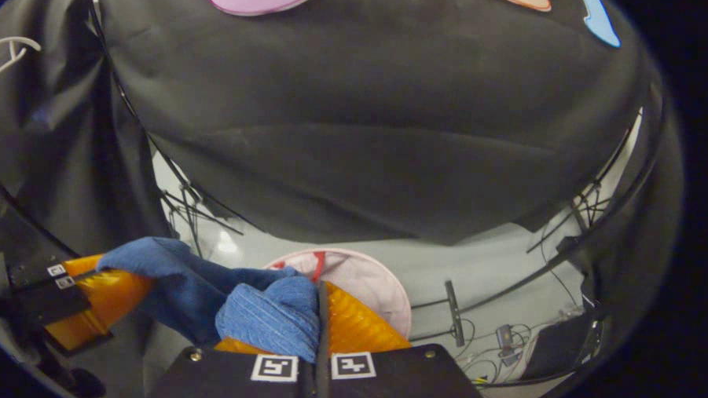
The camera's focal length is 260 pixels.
**Question:** Checking: how far is the surface at (253, 29) from my camera right now? Answer in a sentence.
**Answer:** The distance from the camera to the surface at (253, 29) comes out to 34.5 cm.

**Question:** Less than 89 cm from the camera: is that where the surface at (436, 136) is?
**Answer:** Yes.

**Question:** Please report the distance between the lens and the surface at (339, 253). Answer in a sentence.
**Answer:** Seen from the camera, the surface at (339, 253) lies at a depth of 55.0 cm.

**Question:** How much distance separates the camera from the surface at (501, 100)? Answer in a sentence.
**Answer:** The photo places the surface at (501, 100) at a depth of 40.8 cm.

